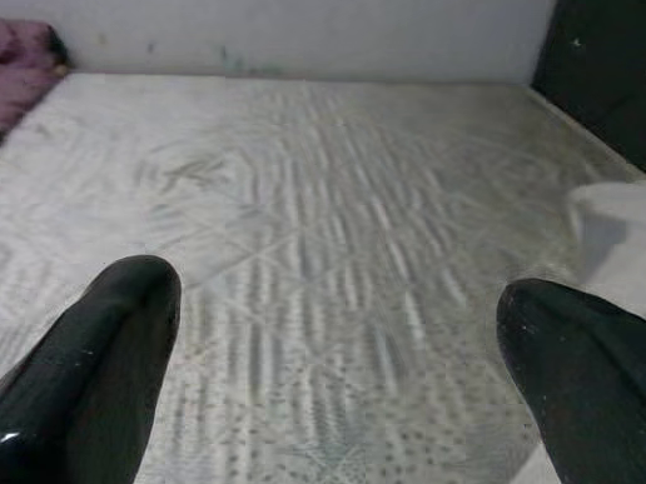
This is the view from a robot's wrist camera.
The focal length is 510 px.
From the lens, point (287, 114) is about 46in away.
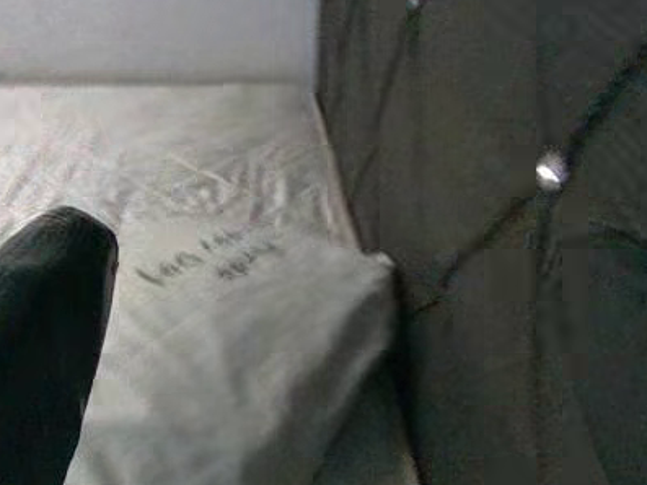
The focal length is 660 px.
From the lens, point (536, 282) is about 13in away.
